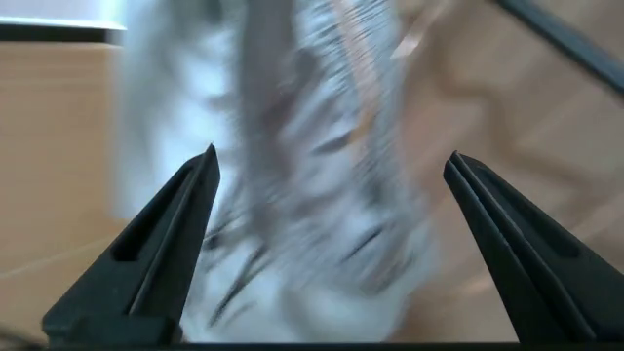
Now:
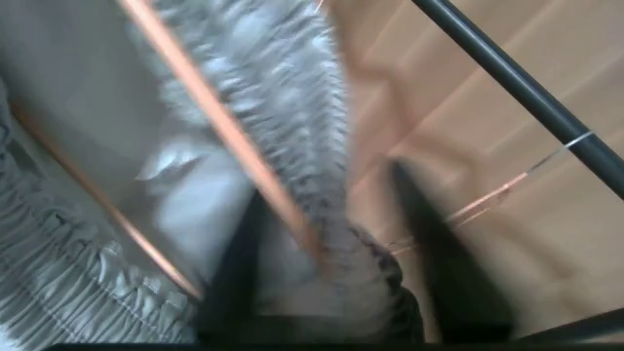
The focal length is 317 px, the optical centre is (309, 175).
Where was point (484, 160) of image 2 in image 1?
[593, 181]
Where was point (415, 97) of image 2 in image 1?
[514, 115]
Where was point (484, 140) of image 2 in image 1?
[593, 160]
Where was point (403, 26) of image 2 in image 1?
[502, 48]
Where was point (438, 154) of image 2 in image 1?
[537, 173]
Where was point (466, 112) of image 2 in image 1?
[572, 130]
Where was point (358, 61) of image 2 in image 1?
[453, 82]
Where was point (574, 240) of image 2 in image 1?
out of view
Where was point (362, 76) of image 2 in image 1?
[456, 96]
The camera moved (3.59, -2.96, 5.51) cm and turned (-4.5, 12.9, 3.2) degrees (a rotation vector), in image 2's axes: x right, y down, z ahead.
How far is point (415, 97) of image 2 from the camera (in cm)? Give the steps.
Match in image 1: (514, 115)
Lens distortion: small
Corrected for the turn = (514, 115) rotated by (4.5, -12.9, -3.2) degrees = (423, 88)
Shift in y = 88 - 97 = -9 px, too small to triangulate
Depth ~ 53.5 cm
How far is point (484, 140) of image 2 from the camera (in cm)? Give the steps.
Match in image 1: (593, 160)
Lens distortion: small
Corrected for the turn = (593, 160) rotated by (4.5, -12.9, -3.2) degrees = (484, 127)
Shift in y = 127 - 140 = -13 px
Pixels from centre = 127 - 175 = -48 px
Depth = (focal length * move down - pixels from centre * move ahead) / shift = (317 * (-2.96) - (-48) * 5.51) / (-13) = (-938.32 - (-264.48)) / (-13) = -673.84 / (-13) = 51.8 cm
